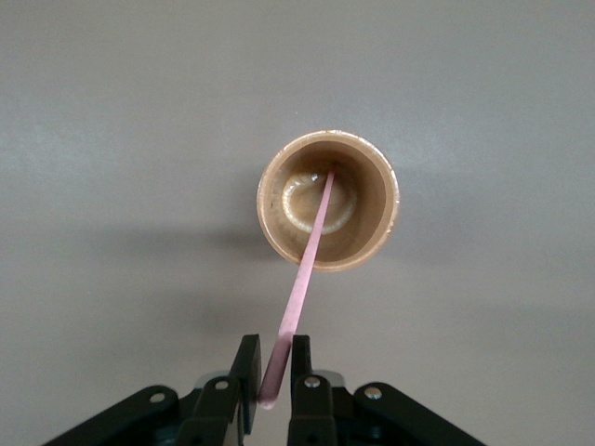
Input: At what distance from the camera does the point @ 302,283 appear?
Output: The point @ 302,283 sits about 186mm away.
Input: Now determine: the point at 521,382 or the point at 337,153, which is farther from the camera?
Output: Farther: the point at 521,382
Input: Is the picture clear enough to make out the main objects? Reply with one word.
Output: Yes
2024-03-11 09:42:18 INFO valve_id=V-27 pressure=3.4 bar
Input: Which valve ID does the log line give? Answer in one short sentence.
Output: The valve ID is V-27.
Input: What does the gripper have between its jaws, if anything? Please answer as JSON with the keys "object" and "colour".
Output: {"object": "slim stick", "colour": "pink"}
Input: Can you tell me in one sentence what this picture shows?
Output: A black robot gripper is seen from above with a slim pink stick between its jaws, the stick's far end reaching into a tan cup on a plain grey surface.
